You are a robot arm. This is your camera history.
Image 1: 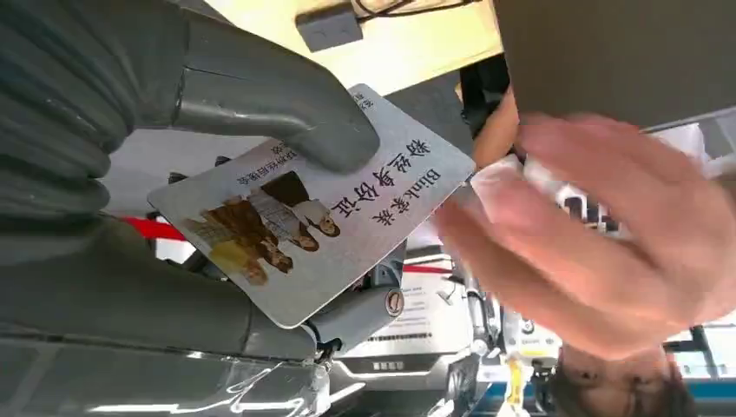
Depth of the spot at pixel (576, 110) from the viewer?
0.235 m.
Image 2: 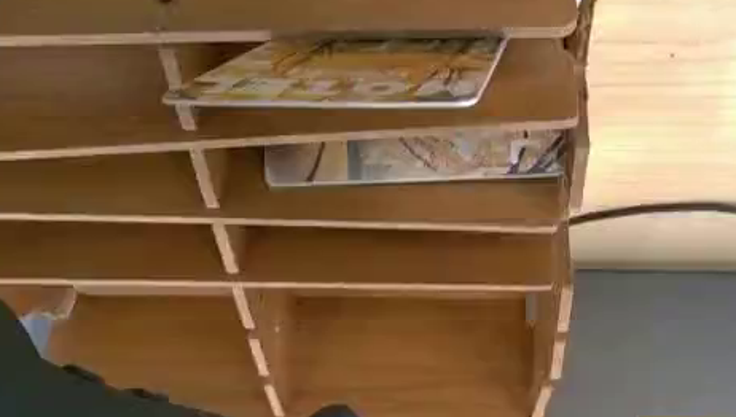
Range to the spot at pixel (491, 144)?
0.189 m.
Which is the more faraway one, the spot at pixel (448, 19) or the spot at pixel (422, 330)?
The spot at pixel (422, 330).
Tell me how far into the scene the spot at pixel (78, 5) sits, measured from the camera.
0.173 m.
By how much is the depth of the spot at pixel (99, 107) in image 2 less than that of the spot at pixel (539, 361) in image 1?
1.683 m.
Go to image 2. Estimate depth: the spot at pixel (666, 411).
0.362 m.
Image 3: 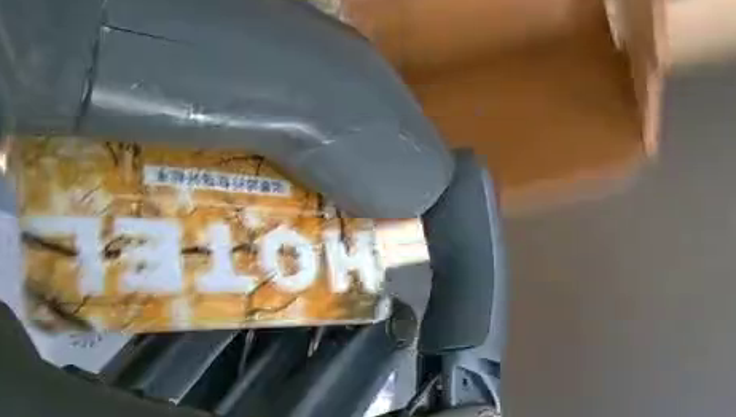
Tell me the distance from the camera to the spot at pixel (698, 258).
0.330 m.
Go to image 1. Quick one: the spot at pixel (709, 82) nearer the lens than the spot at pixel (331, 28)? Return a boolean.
True
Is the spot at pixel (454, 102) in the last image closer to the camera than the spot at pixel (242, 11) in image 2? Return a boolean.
False
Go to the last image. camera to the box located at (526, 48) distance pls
0.264 m.
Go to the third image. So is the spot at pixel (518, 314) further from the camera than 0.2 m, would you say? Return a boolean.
True
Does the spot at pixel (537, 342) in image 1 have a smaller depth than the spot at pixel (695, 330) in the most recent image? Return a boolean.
False
